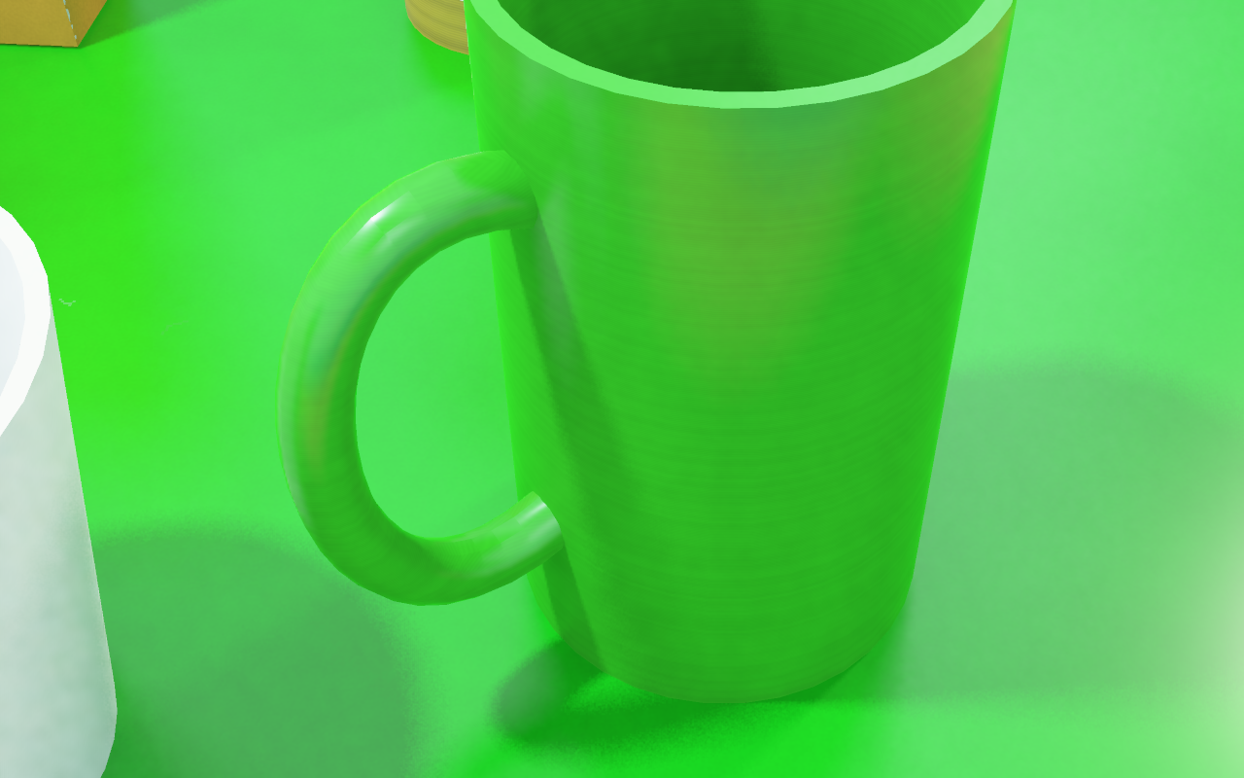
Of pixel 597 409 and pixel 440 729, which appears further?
pixel 440 729

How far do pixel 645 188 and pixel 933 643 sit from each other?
0.112 meters

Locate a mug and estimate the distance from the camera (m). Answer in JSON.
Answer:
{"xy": [681, 325], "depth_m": 0.189}

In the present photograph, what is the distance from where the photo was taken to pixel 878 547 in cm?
23.1

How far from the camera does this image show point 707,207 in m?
0.175

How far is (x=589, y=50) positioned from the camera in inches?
8.95

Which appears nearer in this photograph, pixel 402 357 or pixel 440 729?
pixel 440 729

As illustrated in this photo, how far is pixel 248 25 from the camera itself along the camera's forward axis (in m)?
0.388

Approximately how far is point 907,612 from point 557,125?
0.391ft

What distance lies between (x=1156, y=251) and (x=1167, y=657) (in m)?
0.103

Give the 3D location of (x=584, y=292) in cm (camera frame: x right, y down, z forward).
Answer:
(-0.5, -1.2, 19.2)

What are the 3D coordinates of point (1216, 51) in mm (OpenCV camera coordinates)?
(142, -81, 371)

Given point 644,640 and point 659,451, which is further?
point 644,640

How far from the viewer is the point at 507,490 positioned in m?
0.279

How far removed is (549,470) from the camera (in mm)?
226

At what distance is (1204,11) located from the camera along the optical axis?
1.257 ft

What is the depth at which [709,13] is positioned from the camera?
231mm

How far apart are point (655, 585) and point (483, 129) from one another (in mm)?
73
